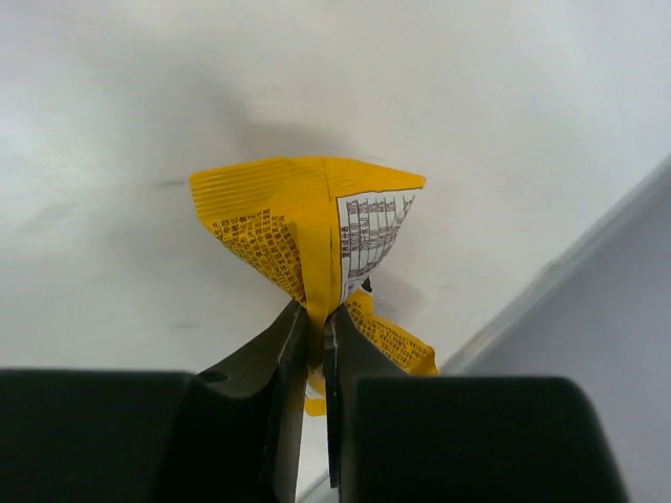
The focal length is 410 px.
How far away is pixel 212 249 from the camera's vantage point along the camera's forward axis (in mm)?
161

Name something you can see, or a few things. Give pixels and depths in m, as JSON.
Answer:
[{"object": "table", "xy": [127, 126], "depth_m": 0.136}, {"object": "yellow bar", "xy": [305, 236], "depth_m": 0.112}]

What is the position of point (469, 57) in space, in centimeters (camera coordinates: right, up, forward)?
(5.1, 7.8, 15.7)

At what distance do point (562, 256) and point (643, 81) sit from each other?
0.284 ft

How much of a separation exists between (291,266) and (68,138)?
0.087 m

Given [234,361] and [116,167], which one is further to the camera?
[116,167]

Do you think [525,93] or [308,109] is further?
[525,93]

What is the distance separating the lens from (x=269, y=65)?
5.52 inches

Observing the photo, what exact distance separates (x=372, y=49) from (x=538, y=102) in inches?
3.06

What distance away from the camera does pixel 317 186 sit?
11.1 centimetres

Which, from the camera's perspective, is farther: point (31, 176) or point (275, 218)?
point (31, 176)

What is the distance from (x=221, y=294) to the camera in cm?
17.0

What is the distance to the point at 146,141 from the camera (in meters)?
0.139

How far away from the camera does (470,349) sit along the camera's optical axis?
22.3cm

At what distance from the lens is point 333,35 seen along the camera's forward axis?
0.142m

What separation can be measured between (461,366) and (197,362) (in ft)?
0.458

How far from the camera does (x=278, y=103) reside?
0.146m

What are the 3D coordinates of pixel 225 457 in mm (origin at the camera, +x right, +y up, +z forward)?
(-15, -27, 56)
